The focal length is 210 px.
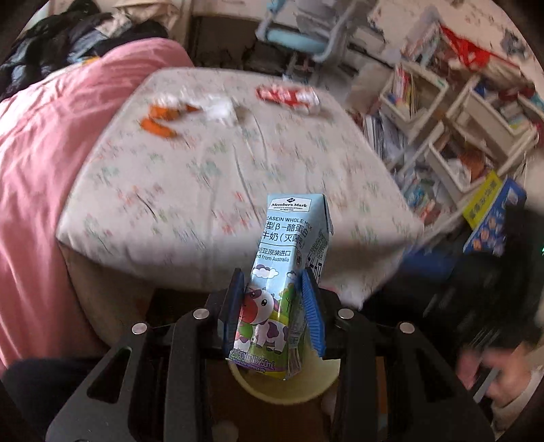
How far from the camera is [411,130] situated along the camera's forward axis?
27.84 inches

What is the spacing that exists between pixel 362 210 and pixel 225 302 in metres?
0.232

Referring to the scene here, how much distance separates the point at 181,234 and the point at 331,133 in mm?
328

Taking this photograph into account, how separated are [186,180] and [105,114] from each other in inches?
8.76

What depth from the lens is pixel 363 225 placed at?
246mm

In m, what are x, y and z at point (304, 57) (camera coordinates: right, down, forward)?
(0.268, -1.316, 1.289)

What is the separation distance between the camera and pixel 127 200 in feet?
0.587

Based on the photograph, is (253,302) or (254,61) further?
(254,61)

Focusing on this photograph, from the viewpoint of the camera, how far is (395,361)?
0.170ft

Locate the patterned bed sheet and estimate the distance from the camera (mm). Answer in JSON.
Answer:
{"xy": [217, 163], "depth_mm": 244}

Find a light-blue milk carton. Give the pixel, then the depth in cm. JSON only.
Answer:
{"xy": [289, 258], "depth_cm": 11.5}

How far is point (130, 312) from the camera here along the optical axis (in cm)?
23.5

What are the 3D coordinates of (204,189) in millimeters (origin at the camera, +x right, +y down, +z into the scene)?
(-71, -34, 215)

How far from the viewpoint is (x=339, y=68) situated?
3.035 feet

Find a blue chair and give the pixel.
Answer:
(299, 40)

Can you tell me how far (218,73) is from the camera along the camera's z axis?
42.4 cm

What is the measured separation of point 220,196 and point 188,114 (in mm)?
183

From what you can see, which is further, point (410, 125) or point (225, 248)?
point (410, 125)

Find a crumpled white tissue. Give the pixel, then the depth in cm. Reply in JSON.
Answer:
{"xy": [221, 108], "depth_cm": 30.1}

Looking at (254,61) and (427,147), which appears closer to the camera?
(427,147)

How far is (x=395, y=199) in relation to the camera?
297 mm

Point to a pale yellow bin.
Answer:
(316, 384)

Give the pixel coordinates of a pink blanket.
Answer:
(44, 169)
